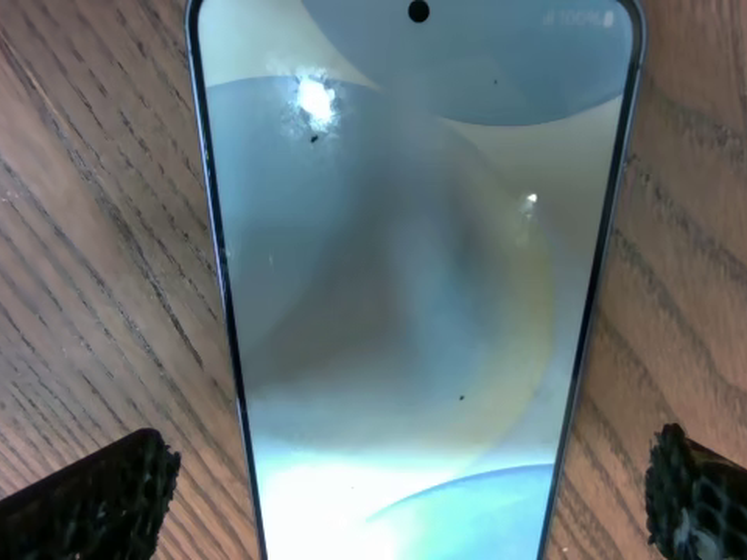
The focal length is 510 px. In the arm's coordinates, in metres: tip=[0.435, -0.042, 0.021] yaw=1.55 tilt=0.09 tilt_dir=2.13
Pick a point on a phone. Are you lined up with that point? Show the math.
Phone: at (413, 123)
Where the gripper would land: (405, 394)
Offset right in the picture ≈ 0.002 m
Offset up in the picture ≈ 0.059 m
Picture right, in the arm's axes = (cos(yaw), sin(yaw)) = (cos(1.55), sin(1.55)) = (0.021, 1.000)
Picture up, in the arm's axes = (-sin(yaw), cos(yaw)) = (-1.000, 0.021)
Move = offset right × picture right + offset up × picture up = 0.002 × (0.021, 1.000) + 0.059 × (-1.000, 0.021) = (-0.059, 0.003) m
Goal = tip + move = (0.435, -0.042) + (-0.059, 0.003) = (0.376, -0.039) m
Distance to move = √((-0.059)² + 0.003²) = 0.059 m
Lined up (within 0.02 m)? 0.059 ≥ 0.02, so no
